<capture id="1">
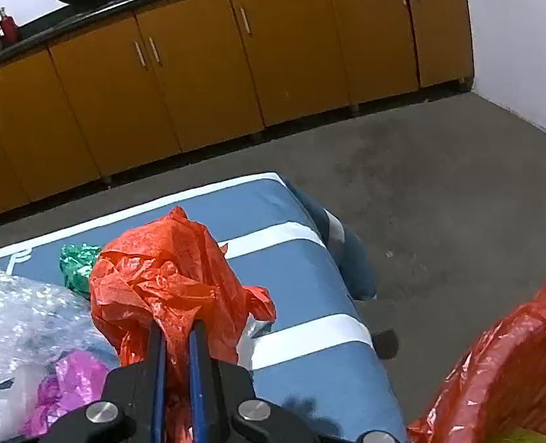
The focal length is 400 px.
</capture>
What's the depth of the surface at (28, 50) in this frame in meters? 1.28
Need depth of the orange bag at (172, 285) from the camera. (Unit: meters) 0.12
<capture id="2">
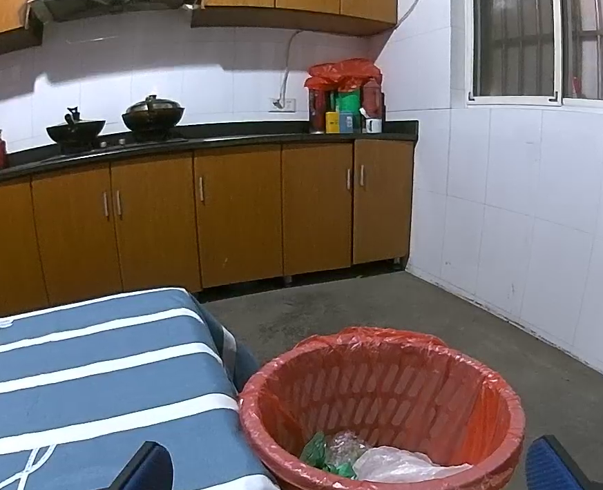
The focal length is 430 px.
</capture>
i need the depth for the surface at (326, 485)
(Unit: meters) 0.27
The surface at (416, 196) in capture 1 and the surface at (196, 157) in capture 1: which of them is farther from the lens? surface at (196, 157) in capture 1
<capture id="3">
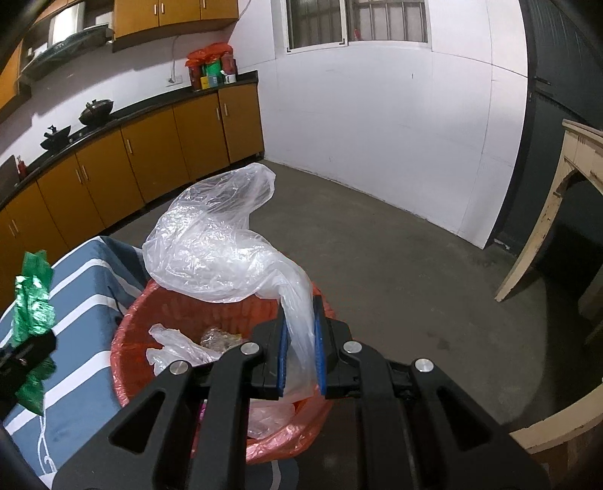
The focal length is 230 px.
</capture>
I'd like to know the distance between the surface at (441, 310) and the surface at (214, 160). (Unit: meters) 1.87
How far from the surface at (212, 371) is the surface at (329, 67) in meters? 1.57
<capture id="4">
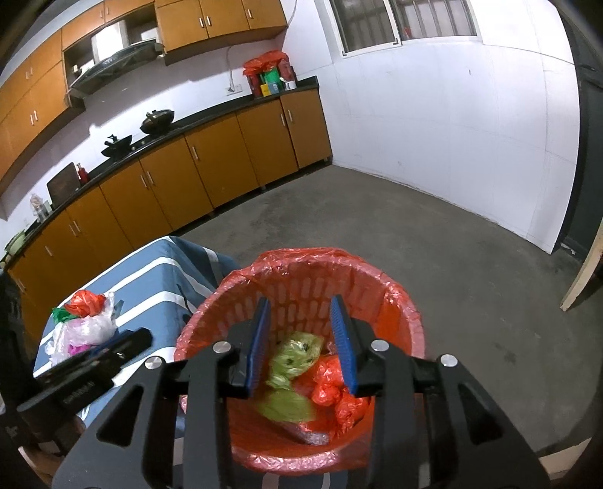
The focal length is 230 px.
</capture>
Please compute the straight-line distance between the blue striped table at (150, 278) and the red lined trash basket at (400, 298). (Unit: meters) 0.43
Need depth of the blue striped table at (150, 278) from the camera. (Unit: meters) 0.39
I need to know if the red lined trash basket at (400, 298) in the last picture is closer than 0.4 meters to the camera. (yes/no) Yes.
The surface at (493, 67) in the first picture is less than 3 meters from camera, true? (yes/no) Yes.
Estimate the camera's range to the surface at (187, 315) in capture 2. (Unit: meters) 0.62
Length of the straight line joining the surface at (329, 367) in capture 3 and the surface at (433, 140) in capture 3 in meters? 1.24
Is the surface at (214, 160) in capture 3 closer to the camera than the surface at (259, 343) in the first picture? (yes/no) No.
